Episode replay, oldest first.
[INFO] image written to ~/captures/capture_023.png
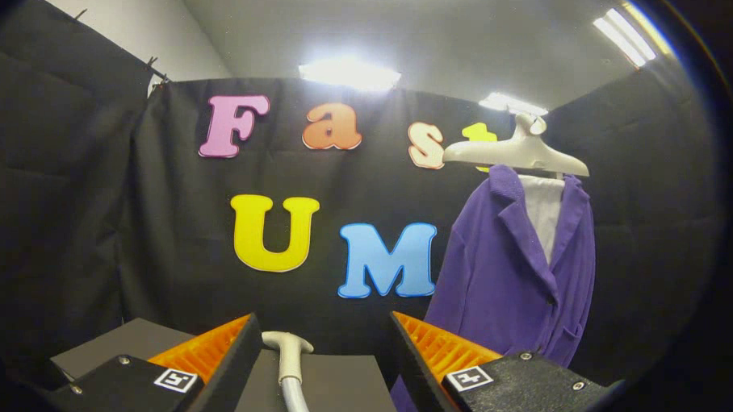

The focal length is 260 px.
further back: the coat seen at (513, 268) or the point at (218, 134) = the point at (218, 134)
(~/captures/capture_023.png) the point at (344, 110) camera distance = 107.5 cm
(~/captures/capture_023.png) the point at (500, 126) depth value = 119.2 cm
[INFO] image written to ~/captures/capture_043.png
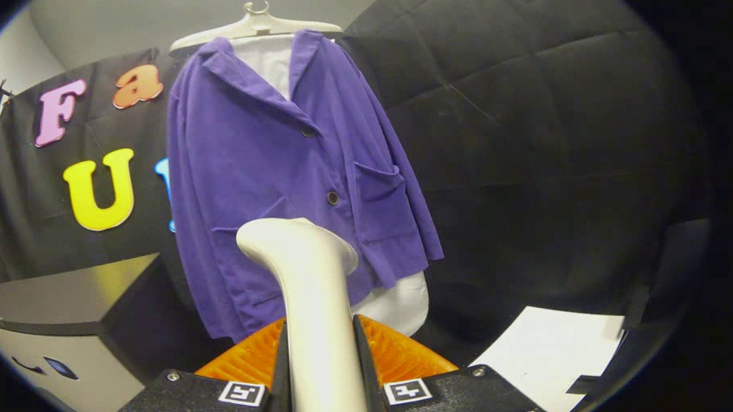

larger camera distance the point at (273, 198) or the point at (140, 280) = the point at (273, 198)
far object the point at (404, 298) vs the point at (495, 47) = the point at (495, 47)
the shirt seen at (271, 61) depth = 39.3 cm
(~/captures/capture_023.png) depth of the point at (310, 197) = 96.5 cm
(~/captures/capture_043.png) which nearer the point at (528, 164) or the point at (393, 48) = the point at (528, 164)
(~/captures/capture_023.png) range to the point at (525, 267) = 37.8 cm
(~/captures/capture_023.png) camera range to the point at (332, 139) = 103.2 cm
